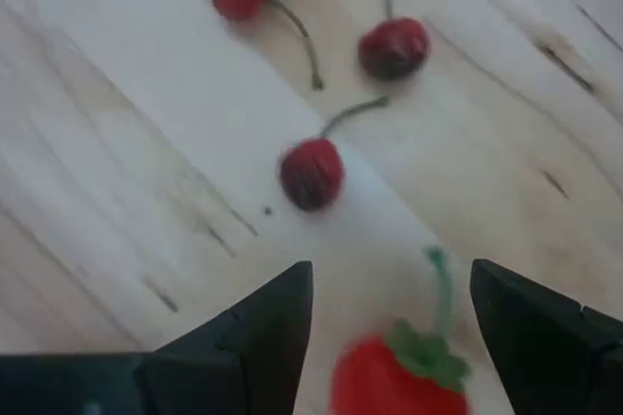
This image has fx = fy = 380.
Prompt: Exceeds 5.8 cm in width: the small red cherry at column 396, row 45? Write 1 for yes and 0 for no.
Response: 0

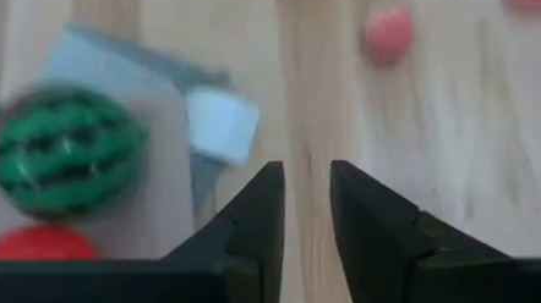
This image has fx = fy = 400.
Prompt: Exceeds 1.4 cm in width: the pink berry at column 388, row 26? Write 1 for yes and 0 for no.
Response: 1

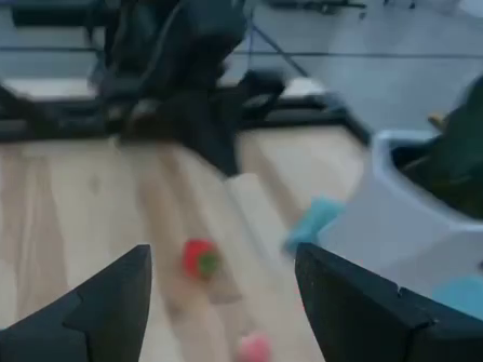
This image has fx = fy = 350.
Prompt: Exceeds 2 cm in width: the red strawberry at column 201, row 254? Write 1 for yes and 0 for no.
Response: 1

